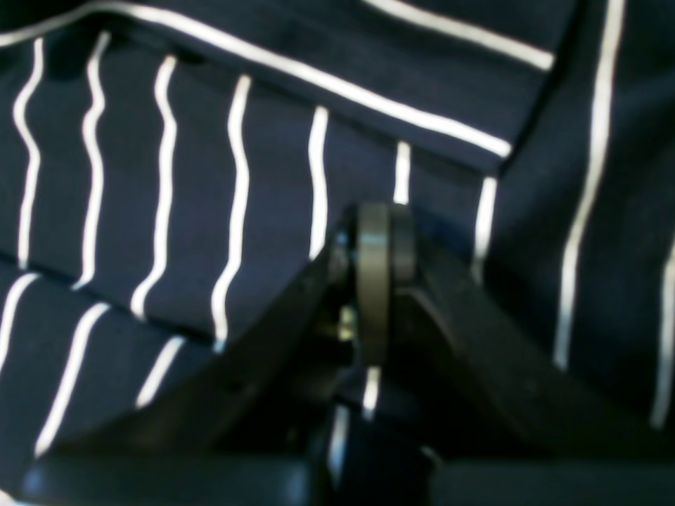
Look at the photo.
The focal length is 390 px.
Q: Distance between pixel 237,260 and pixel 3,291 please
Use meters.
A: The distance separating pixel 237,260 and pixel 3,291 is roughly 0.089 metres.
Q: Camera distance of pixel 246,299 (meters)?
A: Looking through the camera, pixel 246,299 is about 0.125 metres away.
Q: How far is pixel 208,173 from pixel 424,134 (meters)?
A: As the crow flies, pixel 208,173 to pixel 424,134 is 0.071 metres.
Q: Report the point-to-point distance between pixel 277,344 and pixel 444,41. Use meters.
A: Taking depth into account, pixel 277,344 and pixel 444,41 are 0.091 metres apart.
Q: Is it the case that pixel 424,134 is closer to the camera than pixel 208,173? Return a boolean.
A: True
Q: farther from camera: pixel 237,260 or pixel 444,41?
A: Comparing pixel 444,41 and pixel 237,260, the more distant object is pixel 237,260.
